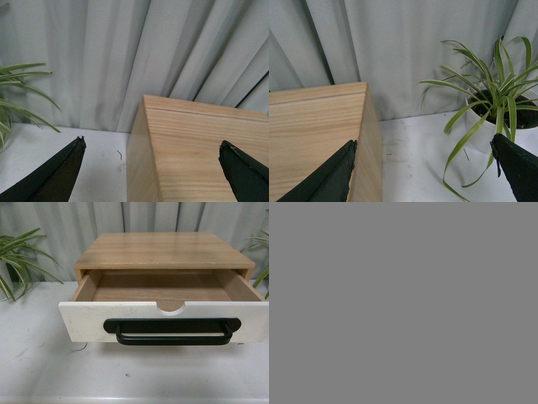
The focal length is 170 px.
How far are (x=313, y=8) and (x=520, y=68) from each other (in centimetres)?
49.2

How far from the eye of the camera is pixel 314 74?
38.5cm

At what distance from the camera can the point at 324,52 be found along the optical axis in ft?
1.183

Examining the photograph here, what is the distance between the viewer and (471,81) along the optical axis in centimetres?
46.2

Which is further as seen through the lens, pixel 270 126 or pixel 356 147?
pixel 270 126

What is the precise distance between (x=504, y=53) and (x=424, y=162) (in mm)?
339

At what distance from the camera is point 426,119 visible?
561mm

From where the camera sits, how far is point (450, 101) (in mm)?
529

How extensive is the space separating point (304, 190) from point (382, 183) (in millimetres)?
383

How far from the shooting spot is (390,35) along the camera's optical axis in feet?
1.187

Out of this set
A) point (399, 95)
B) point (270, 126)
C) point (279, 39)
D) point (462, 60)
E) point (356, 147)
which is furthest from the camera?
point (399, 95)

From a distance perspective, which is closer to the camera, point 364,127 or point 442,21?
point 364,127

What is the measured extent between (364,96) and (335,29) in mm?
146

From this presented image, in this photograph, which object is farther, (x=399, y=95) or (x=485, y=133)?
(x=399, y=95)

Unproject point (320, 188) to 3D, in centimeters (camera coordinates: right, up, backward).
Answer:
(-3.2, -3.3, -6.4)

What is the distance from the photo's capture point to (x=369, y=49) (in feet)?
1.221

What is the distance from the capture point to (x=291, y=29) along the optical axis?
1.026 feet

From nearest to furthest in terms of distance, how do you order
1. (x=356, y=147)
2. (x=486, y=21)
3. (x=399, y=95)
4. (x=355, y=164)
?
(x=356, y=147) < (x=355, y=164) < (x=486, y=21) < (x=399, y=95)

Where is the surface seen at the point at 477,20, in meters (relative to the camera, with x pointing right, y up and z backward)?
(0.165, 0.186, -0.373)

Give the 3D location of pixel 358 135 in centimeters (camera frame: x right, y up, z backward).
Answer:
(-6.9, -4.9, -25.5)

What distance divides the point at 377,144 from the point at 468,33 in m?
0.339

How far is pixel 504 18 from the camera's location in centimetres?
38.3

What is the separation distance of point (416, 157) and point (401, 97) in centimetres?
17.4
